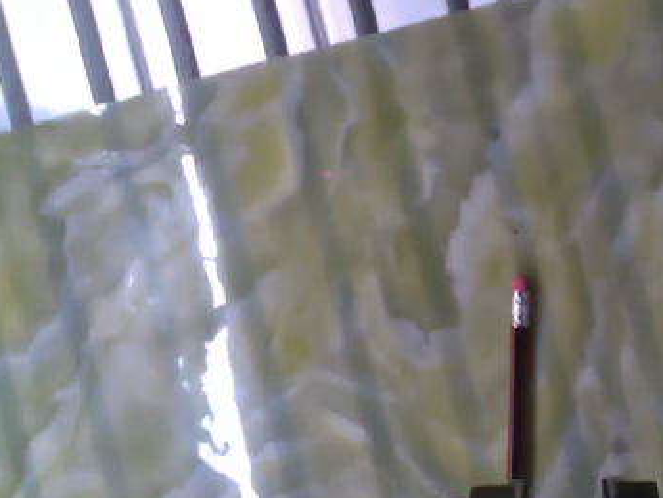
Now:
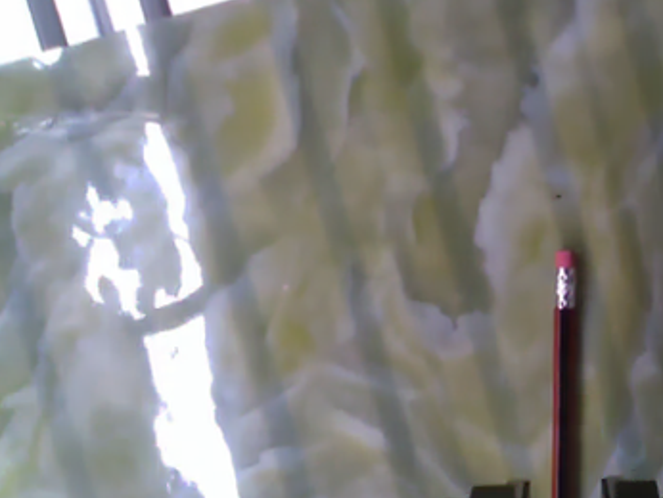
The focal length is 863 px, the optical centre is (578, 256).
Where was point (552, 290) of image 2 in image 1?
[509, 310]
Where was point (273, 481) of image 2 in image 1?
[273, 469]
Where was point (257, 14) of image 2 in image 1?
[270, 77]
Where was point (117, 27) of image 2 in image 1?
[156, 86]
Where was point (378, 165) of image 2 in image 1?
[366, 203]
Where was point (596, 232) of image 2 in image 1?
[547, 262]
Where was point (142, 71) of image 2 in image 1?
[175, 123]
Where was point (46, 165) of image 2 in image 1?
[95, 199]
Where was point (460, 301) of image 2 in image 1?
[433, 319]
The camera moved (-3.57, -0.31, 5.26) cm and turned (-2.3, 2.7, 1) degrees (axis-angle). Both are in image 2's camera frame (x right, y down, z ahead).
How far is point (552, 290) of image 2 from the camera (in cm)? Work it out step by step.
In image 1: (509, 310)
Lens distortion: small
With the camera's turn undone = (509, 310) rotated by (2.3, -2.7, -1) degrees = (469, 277)
Parallax in x = 469 − 552 = -83 px
Pixels from centre = 469 − 578 = -109 px
Depth = (focal length × move right − pixels from centre × move ahead) ÷ parallax = (863 × (-3.57) − (-109) × 5.26) ÷ (-83) = (-3080.91 − (-573.34)) ÷ (-83) = -2507.57 ÷ (-83) = 30.2 cm
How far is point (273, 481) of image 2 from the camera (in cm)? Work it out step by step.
In image 1: (273, 469)
Lens distortion: small
With the camera's turn undone = (273, 469) rotated by (2.3, -2.7, -1) degrees = (233, 442)
Parallax in x = 233 − 273 = -40 px
Pixels from centre = 233 − 578 = -345 px
Depth = (focal length × move right − pixels from centre × move ahead) ÷ parallax = (863 × (-3.57) − (-345) × 5.26) ÷ (-40) = (-3080.91 − (-1814.7)) ÷ (-40) = -1266.21 ÷ (-40) = 31.7 cm
